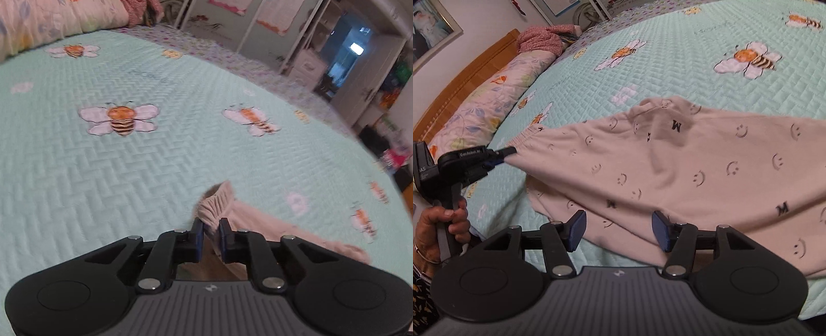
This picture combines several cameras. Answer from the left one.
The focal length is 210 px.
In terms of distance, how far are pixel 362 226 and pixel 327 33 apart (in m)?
2.80

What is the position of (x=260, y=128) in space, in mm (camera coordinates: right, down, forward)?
(135, -97, 509)

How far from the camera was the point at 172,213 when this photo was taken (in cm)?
23.9

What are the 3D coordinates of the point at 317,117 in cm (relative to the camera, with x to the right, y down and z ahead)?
(55.1, -25.2, 92.3)

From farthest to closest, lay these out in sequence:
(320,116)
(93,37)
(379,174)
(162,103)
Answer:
(320,116) > (379,174) > (93,37) > (162,103)

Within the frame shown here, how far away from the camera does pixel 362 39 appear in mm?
2114

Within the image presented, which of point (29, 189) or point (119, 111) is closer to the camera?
point (29, 189)

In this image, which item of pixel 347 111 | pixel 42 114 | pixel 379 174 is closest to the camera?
pixel 42 114

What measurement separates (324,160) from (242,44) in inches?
78.97

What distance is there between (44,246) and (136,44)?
776mm

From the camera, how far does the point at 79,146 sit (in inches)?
9.93

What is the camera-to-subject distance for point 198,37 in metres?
1.27

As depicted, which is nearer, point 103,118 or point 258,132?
point 103,118

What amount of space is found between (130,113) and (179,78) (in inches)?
10.51

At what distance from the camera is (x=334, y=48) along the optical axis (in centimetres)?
235.0

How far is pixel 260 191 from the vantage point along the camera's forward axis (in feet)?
1.08

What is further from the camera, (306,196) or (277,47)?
(277,47)

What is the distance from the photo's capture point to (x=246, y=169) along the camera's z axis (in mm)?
357

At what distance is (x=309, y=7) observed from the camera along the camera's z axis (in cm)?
162.0

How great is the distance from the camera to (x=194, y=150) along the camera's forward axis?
34.2cm

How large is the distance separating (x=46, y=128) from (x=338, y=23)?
3.47 meters

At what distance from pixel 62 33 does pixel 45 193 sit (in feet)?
2.16

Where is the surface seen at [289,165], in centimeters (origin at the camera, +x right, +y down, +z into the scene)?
(18.0, -0.5, 43.3)
